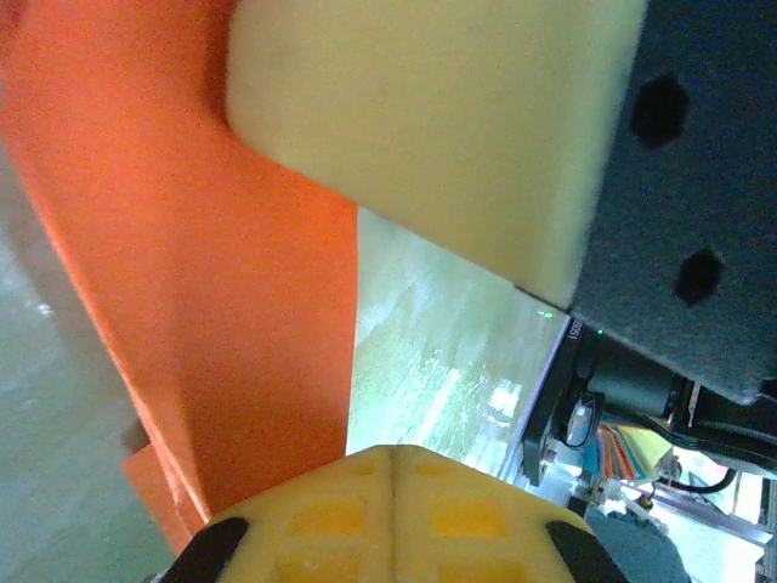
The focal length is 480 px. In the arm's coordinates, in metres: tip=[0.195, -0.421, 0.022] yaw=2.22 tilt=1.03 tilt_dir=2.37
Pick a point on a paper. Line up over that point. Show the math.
Paper: pixel (231, 316)
Going straight down, the gripper lands at: (352, 422)
Offset right in the image ≈ -0.028 m
Offset up in the image ≈ 0.036 m
Image right, in the arm's axes = (cos(yaw), sin(yaw)) = (cos(2.22), sin(2.22)) = (-0.605, 0.797)
Image up, in the arm's axes = (-sin(yaw), cos(yaw)) = (-0.797, -0.605)
Move = offset right × image right + offset up × image up = -0.028 × (-0.605, 0.797) + 0.036 × (-0.797, -0.605) = (-0.012, -0.044) m
Target = tip + move = (0.195, -0.421) + (-0.012, -0.044) = (0.183, -0.465) m
Length of the move = √((-0.012)² + (-0.044)²) = 0.046 m
Lined up before moving (within 0.02 m)? 0.046 ≥ 0.02, so no
